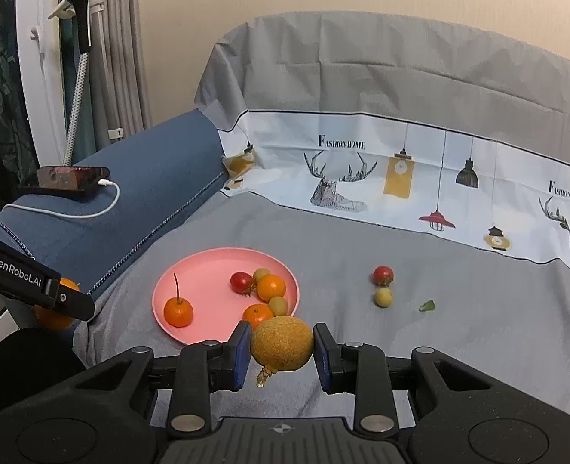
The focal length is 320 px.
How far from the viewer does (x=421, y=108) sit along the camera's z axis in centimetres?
65.1

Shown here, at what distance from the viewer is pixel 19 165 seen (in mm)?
1455

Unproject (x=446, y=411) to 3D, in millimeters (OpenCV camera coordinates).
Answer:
(35, 38, 55)

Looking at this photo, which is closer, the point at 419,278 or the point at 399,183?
the point at 419,278

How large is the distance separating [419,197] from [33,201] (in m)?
0.739

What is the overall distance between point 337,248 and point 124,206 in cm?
35.7

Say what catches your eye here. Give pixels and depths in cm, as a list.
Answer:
- small green leaf (427, 306): 42.4 cm
- small green fruit (383, 298): 42.3 cm
- rough yellow-brown fruit (282, 343): 12.6 cm
- red tomato (383, 275): 45.9 cm

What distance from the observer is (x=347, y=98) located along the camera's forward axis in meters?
0.697

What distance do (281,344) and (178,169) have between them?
53.0 centimetres

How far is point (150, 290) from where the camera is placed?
432 mm

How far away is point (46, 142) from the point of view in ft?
3.018

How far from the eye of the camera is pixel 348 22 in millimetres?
646

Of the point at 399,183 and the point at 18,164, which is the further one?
the point at 18,164

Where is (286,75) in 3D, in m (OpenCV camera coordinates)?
(0.003, -0.380, 0.719)

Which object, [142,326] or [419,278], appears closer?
[142,326]

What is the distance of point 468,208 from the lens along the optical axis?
64.0 centimetres

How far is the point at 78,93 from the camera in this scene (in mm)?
690

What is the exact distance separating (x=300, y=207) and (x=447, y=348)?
412 mm
